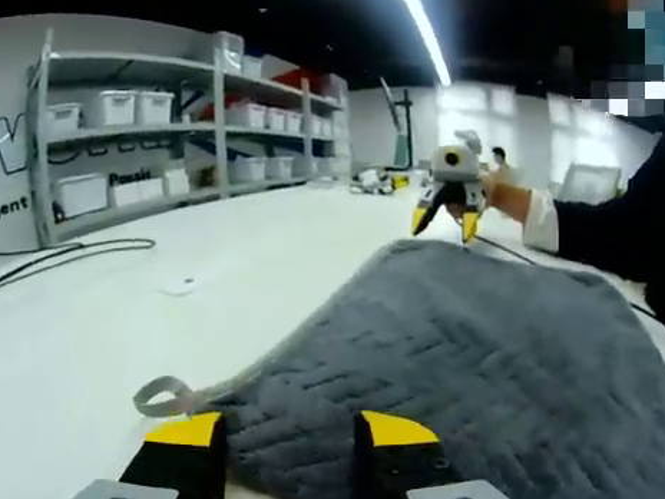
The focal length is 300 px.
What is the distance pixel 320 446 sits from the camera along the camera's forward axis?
0.339 ft

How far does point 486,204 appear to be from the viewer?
47.6 cm

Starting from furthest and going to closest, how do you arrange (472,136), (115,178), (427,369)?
(115,178)
(472,136)
(427,369)

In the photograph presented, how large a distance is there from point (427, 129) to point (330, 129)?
8.113ft

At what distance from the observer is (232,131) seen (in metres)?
2.520

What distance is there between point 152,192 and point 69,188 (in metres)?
0.745

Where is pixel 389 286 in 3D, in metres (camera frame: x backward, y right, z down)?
(-0.262, 0.050, 0.031)

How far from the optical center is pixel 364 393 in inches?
5.36

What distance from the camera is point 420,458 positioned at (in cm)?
7.1

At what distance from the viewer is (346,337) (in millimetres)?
185

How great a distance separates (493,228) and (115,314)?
2.286 feet

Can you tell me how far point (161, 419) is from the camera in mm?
120

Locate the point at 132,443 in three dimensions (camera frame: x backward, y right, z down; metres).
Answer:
(-0.100, -0.094, 0.093)

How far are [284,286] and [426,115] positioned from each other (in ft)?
20.850

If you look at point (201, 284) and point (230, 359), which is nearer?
point (230, 359)

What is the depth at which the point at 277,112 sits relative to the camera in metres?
3.115

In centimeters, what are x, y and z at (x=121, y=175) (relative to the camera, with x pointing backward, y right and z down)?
(-212.3, -178.9, -70.2)

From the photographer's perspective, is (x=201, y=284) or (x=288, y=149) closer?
(x=201, y=284)

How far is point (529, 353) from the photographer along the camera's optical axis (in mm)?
163

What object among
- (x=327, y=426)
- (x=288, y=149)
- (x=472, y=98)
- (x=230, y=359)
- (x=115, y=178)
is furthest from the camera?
(x=472, y=98)

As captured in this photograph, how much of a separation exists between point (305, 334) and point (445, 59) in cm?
571.6

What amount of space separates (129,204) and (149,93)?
2.800 ft
